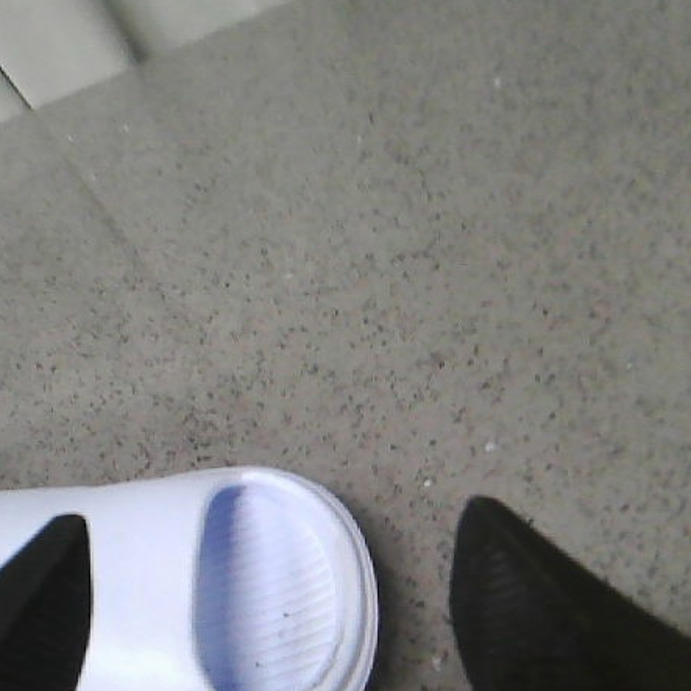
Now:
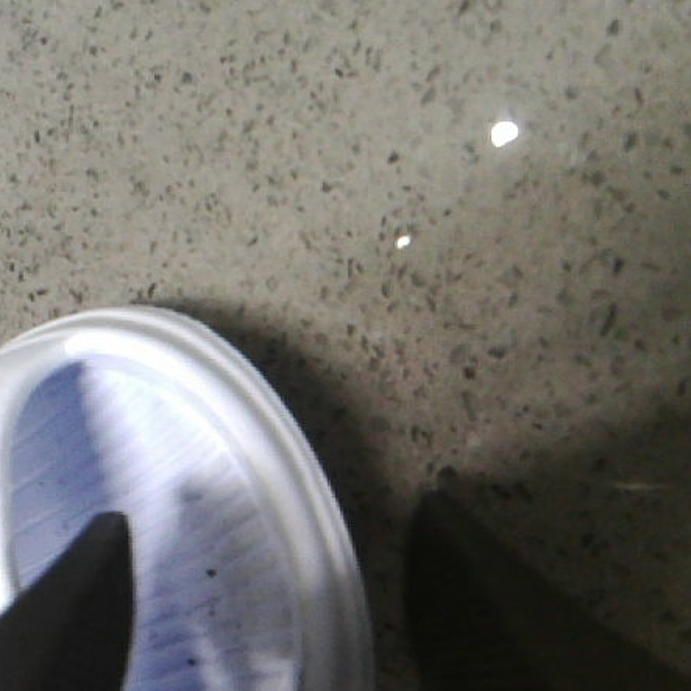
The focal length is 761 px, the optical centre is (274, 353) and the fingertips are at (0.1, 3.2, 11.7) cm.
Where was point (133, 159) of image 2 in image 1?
[288, 404]
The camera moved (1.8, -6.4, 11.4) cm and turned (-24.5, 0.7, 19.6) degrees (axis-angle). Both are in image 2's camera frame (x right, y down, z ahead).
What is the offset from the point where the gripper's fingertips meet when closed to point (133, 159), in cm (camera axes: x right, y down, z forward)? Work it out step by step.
Match in image 1: (288, 404)
Lens distortion: small
Without the rotation = (288, 404) rotated by (24.5, -0.7, -19.6) degrees = (238, 66)
Shift in x = 238 - 133 = 105 px
Pixels from centre = 238 - 274 = -36 px
Depth = (focal length * move right - pixels from centre * move ahead) / shift = (761 * 1.8 - (-36) * 11.4) / 105 = (1369.8 - (-410.4)) / 105 = 1780.2 / 105 = 17.0 cm
Right of the camera = (x - centre x) * depth / focal length = (133 - 274) * 17.0 / 761 = -3.1 cm
Down from the camera = (y - centre y) * depth / focal length = (159 - 353) * 17.0 / 761 = -4.3 cm
Offset = (right, down, depth) - fingertips = (-3.1, -4.3, 17.0) - (0.1, 3.2, 11.7) = (-3.2, -7.5, 5.3) cm
Would closing now pinch that exact spot? no
